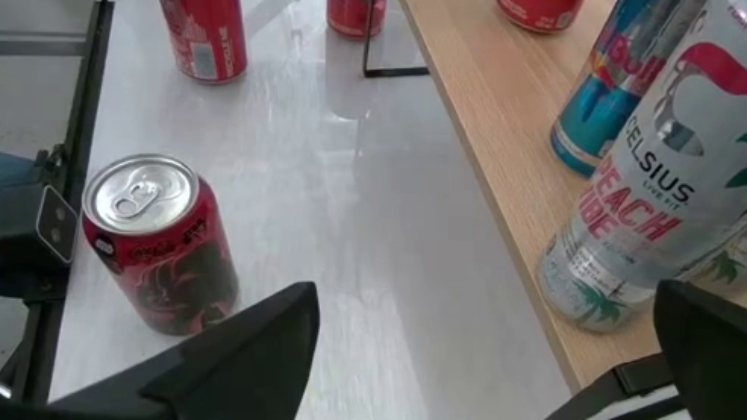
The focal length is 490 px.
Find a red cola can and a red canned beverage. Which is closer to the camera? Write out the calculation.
Red cola can: at (150, 222), depth ~ 24.9 cm
Red canned beverage: at (349, 9), depth ~ 52.9 cm
Depths: 24.9 < 52.9
Closer to the camera: red cola can
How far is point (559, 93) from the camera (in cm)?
34.3
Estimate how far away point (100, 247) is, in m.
0.253
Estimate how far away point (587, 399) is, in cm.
20.9
